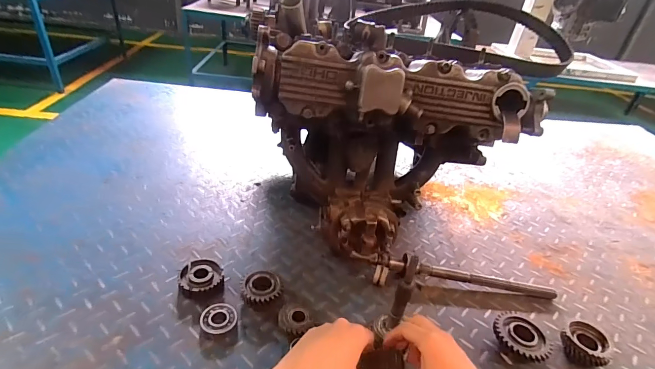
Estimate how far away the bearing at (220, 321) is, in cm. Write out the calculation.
Edge pixels: (199, 319), (237, 319)
Real span ≈ 5.6 cm
Apparent span = 237 - 199 = 38 px
Focal length ≈ 350 px
Depth = focal length * real span / apparent span = 350 * 5.6 / 38 = 51.6 cm
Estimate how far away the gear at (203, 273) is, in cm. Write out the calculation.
Edge pixels: (177, 276), (224, 277)
Real span ≈ 7.6 cm
Apparent span = sqrt((224 - 177)^2 + (277 - 276)^2) = 47 px
Depth = focal length * real span / apparent span = 350 * 7.6 / 47 = 56.6 cm
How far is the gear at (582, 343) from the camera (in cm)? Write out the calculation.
Edge pixels: (562, 343), (611, 343)
Real span ≈ 7.5 cm
Apparent span = 611 - 562 = 49 px
Depth = focal length * real span / apparent span = 350 * 7.5 / 49 = 53.6 cm
